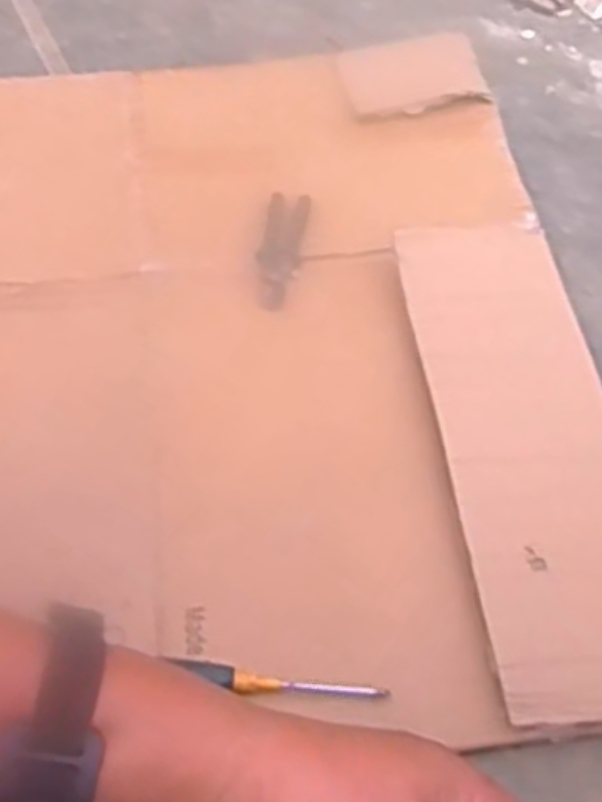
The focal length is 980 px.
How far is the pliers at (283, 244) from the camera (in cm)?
122.0
